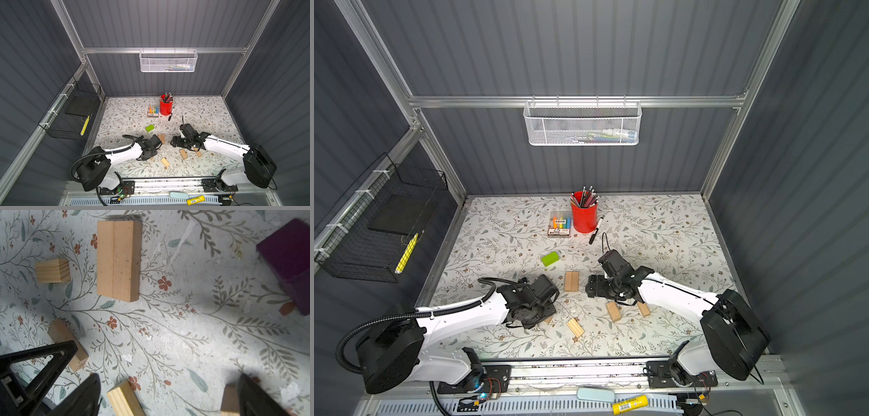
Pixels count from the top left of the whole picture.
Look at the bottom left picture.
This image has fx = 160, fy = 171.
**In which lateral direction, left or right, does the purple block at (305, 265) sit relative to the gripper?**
right

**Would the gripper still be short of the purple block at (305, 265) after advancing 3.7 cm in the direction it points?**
No.

